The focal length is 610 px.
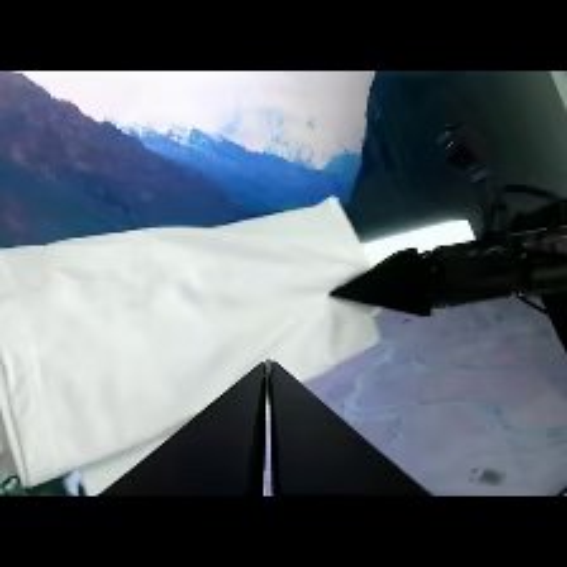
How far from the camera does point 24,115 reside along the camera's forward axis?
0.502 m

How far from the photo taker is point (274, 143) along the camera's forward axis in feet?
2.119

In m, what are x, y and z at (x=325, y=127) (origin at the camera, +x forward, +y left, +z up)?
(0.694, -0.069, 0.189)

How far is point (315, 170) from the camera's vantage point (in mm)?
669

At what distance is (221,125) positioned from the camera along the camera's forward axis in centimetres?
61.3

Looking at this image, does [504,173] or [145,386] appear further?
[504,173]

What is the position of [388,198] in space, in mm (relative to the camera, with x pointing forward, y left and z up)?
(724, -148, 113)

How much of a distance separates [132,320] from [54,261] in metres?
0.074

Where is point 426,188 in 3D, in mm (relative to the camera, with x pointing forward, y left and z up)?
(767, -204, 133)

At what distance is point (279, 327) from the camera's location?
1.793 feet

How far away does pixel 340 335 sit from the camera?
1.949ft

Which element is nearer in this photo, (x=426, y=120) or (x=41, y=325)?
(x=41, y=325)

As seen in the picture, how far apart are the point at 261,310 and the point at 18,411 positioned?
0.218m

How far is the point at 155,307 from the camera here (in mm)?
489

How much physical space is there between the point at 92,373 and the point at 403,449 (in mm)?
346

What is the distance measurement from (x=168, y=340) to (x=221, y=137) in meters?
0.232

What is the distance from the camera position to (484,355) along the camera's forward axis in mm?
747

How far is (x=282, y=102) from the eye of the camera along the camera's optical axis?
0.667 meters

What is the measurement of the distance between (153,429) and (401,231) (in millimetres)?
401

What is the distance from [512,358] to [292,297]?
37.2 cm

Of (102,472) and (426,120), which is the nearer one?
(102,472)
